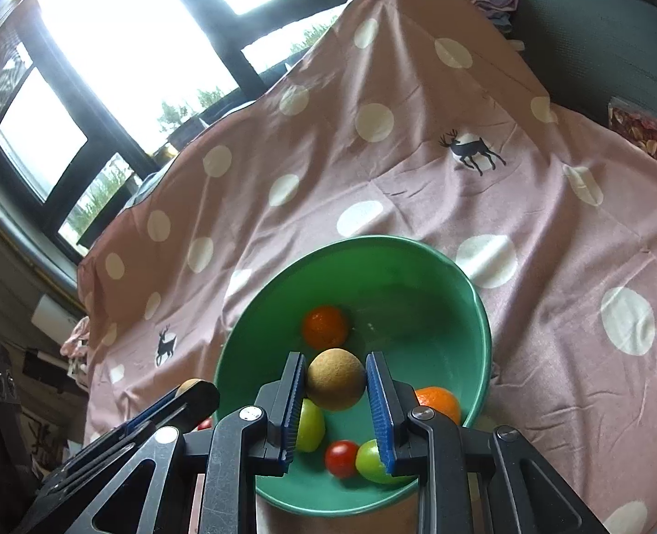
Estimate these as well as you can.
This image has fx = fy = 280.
The range from the camera to the surface at [358, 429] is 20.3 centimetres.
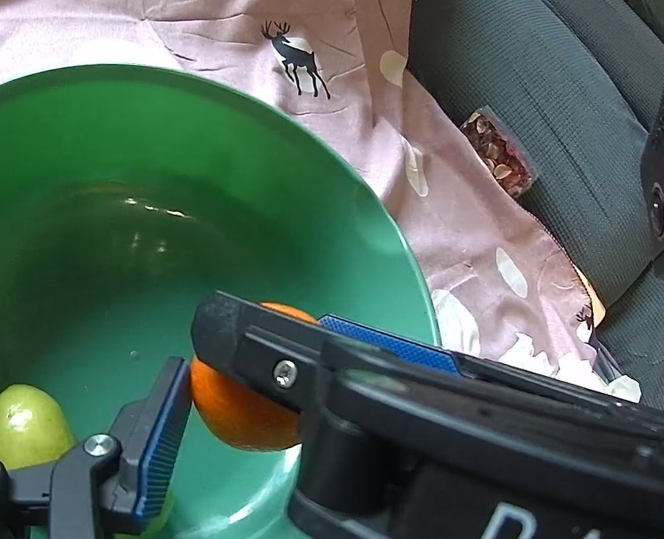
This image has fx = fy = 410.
The range from the camera to the surface at [525, 201] is 52.6 centimetres.
